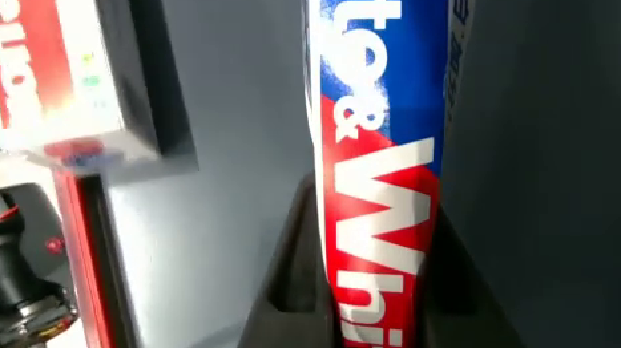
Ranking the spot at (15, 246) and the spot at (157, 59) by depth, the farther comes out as the spot at (15, 246).
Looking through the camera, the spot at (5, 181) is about 85.6 centimetres away.
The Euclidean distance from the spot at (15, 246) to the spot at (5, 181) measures 13.1 centimetres.
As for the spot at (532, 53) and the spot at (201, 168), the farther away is the spot at (532, 53).
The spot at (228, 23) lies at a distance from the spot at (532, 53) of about 15.1 centimetres.
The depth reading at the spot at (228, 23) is 20.2 centimetres.
